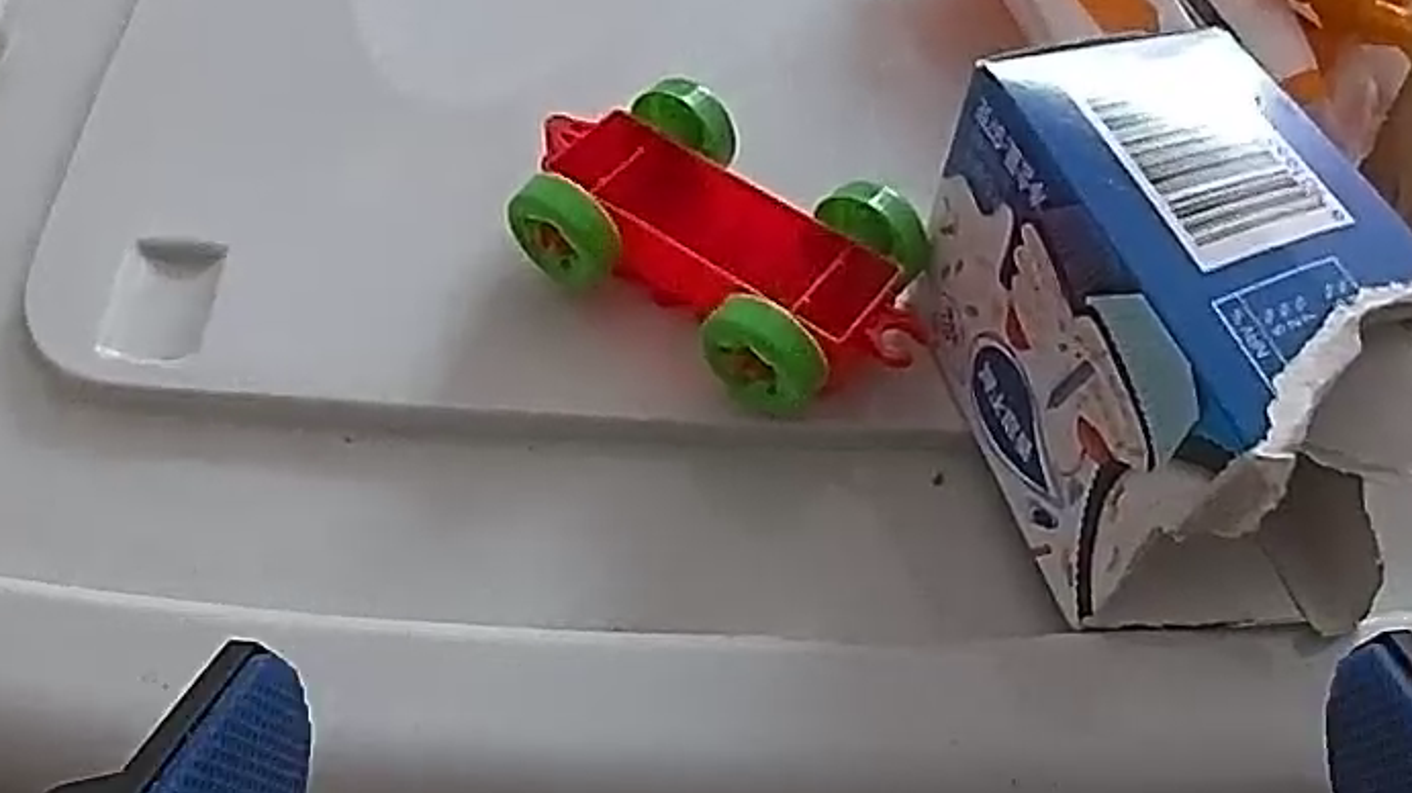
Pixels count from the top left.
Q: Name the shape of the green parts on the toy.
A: Round, like thick discs
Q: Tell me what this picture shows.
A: A red toy cart with green wheels sits beside a torn blue and white cardboard box on a pale plastic surface, with two blue gripper tips at the bottom edge and some orange and clear material at the top right.
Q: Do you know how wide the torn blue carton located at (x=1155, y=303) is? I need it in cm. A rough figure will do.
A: 7 cm
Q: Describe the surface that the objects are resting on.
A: They rest on a smooth, pale grey-white plastic surface with a raised panel that has a rounded corner.
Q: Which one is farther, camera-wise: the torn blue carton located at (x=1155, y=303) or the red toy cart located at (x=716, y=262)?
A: the red toy cart
